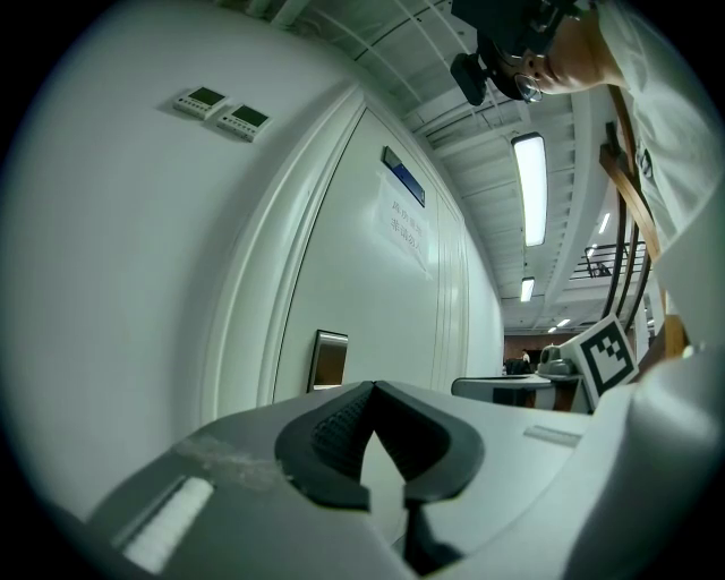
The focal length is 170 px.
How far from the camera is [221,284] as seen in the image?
0.617ft

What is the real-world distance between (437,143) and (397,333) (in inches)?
52.56

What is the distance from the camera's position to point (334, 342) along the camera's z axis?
0.318 meters

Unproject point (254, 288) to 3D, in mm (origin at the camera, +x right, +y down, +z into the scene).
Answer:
(-158, -6, 218)

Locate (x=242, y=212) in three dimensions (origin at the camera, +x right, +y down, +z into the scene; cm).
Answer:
(-18.9, -12.4, 21.7)

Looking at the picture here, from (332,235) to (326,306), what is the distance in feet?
0.487

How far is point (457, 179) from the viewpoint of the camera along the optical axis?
1.178 m

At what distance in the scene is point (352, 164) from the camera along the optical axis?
40.1cm

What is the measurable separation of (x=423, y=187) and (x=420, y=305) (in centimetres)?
55.4

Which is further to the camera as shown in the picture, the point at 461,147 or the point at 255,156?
the point at 461,147

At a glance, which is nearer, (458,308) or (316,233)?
(316,233)

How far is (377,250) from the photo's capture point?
0.438 m

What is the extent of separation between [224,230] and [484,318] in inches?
69.97

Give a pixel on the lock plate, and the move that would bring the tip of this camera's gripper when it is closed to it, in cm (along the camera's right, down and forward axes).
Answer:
(330, 361), offset (-7.4, 7.8, 19.5)

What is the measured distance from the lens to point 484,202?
1.287 metres

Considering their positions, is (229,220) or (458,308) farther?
(458,308)

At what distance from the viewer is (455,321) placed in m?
0.807

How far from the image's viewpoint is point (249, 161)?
0.725 ft
